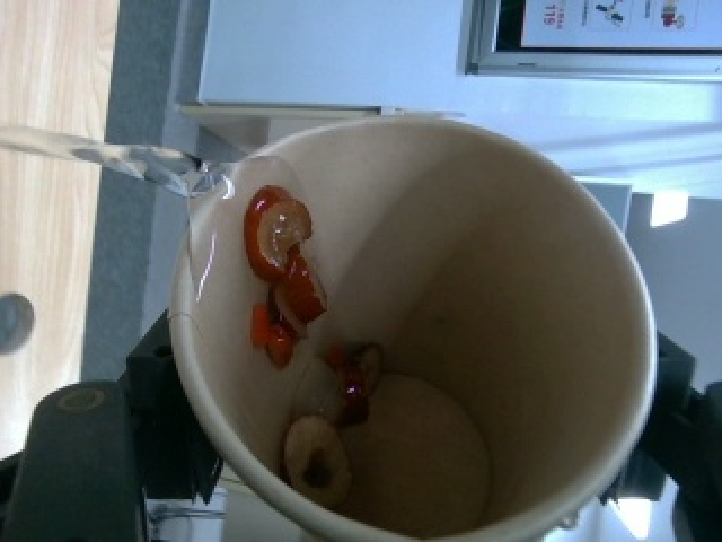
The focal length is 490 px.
Measured in 3D, the distance from the tipped paper cup located at column 409, row 328 to the point at column 131, row 141 is 1.449 metres.
The vector from the point at column 452, row 190 to the point at column 698, row 184 has a length of 2.176 metres.
Comparing the tipped paper cup located at column 409, row 328 with the point at column 131, row 141, the nearer to the camera is the tipped paper cup located at column 409, row 328.
In terms of distance to the camera, between the point at column 452, row 190 and the point at column 86, row 439 the larger belongs to the point at column 452, row 190.
The vector from the point at column 86, row 439 to the point at column 73, row 296 has a length of 0.451 metres.
